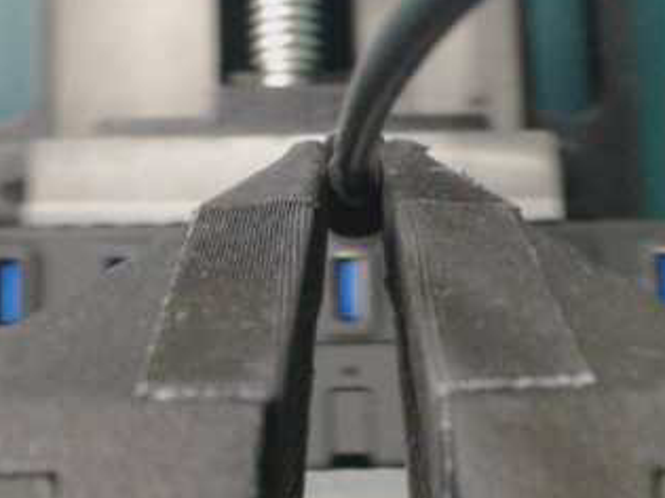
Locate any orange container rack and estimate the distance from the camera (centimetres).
I'd need a view that shows the orange container rack, and this one doesn't.
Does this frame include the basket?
No
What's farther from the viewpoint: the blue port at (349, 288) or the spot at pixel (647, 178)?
The spot at pixel (647, 178)
